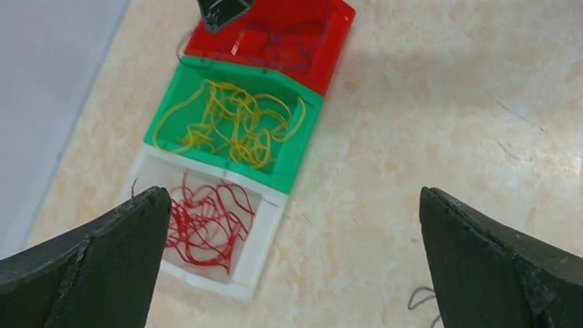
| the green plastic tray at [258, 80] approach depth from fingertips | 0.290 m |
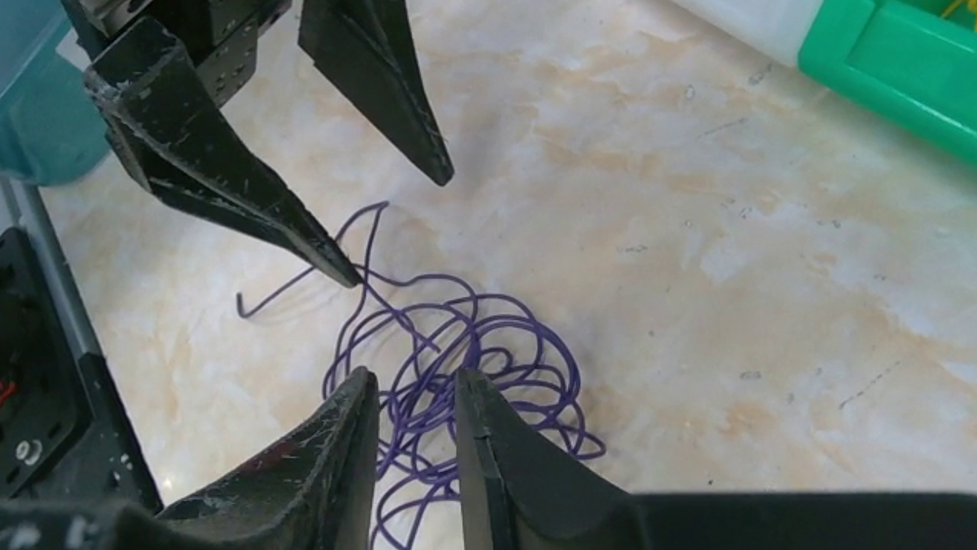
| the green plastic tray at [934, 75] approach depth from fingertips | 0.081 m |
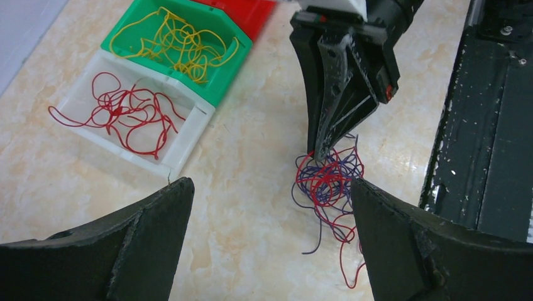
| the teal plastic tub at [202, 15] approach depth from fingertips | 0.325 m |
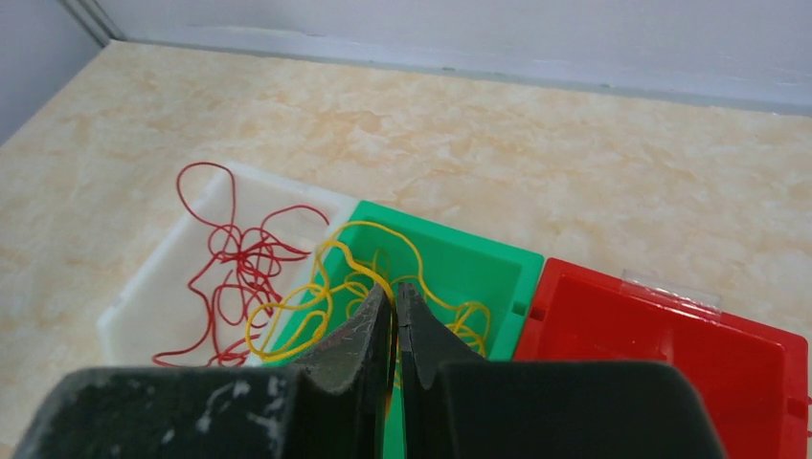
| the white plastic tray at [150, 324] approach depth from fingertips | 0.054 m |
